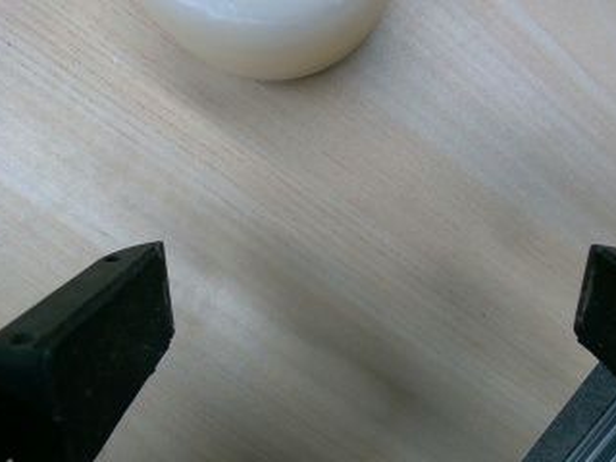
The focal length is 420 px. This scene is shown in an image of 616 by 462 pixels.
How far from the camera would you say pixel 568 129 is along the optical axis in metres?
0.12

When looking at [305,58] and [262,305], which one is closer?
[305,58]

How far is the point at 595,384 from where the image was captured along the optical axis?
0.13 metres

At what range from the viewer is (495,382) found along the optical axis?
5.09 inches

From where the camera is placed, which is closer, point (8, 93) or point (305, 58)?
point (305, 58)

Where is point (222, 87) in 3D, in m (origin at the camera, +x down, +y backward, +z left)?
(-0.041, -0.122, 0.025)

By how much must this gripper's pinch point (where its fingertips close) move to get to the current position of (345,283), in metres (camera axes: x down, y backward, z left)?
(0.010, -0.016, 0.005)

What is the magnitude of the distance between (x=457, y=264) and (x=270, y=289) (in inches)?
2.27

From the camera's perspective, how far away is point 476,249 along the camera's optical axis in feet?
0.41

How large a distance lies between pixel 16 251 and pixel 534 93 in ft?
0.53

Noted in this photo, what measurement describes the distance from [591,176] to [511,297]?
0.04 m

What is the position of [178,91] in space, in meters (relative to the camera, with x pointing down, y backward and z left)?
(-0.040, -0.123, 0.037)

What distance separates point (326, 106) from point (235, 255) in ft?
0.17

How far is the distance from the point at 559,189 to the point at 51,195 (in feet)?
0.50

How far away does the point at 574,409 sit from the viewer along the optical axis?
130 millimetres

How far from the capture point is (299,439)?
134 millimetres

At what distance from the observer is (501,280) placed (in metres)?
0.12

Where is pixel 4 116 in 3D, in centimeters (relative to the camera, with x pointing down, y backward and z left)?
(-3.3, -12.6, 8.7)

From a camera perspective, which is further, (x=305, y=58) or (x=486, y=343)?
(x=486, y=343)

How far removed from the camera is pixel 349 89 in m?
0.12

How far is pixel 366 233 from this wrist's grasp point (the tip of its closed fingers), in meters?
0.01

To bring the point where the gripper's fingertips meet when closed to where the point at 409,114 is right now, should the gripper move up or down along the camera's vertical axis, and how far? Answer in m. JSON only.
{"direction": "up", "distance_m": 0.041}

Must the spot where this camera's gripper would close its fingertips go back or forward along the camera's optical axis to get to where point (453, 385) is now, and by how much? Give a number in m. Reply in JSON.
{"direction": "forward", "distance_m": 0.018}

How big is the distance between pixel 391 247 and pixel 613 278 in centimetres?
6.0

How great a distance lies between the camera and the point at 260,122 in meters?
0.12
